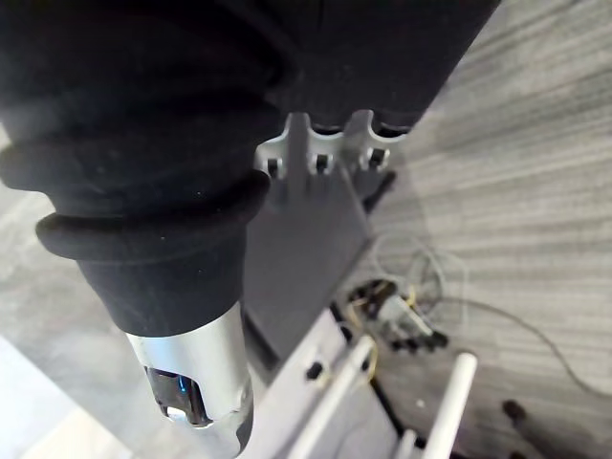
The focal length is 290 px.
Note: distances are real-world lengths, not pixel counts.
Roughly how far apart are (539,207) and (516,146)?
141 mm

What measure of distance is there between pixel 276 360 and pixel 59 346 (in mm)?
247

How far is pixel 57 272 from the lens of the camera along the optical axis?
0.25 metres

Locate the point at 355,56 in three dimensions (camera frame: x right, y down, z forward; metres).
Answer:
(0.013, -0.044, 0.069)

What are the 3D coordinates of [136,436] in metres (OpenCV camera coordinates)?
(-0.160, 0.190, 0.280)

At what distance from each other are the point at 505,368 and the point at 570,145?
713mm

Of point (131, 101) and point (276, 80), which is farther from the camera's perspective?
point (276, 80)

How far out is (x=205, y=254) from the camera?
0.06 meters

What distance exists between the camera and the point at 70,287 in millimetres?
255

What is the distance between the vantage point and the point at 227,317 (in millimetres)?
78

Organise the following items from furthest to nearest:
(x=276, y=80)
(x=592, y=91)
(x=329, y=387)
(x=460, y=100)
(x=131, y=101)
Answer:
(x=329, y=387)
(x=460, y=100)
(x=592, y=91)
(x=276, y=80)
(x=131, y=101)

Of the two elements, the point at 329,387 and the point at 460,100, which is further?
the point at 329,387

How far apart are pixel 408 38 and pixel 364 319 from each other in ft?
3.74

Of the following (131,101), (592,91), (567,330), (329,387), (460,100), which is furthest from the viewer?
(329,387)

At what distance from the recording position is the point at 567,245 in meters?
0.60

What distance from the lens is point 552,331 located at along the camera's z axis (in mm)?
741

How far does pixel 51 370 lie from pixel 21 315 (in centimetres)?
5.3

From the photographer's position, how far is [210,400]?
84 mm

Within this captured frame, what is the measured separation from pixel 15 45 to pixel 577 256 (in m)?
0.85

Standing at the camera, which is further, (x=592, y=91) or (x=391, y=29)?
(x=592, y=91)

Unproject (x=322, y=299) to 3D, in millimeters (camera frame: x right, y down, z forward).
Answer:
(39, 97, 482)

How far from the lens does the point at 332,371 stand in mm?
1164

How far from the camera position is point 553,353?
778 mm
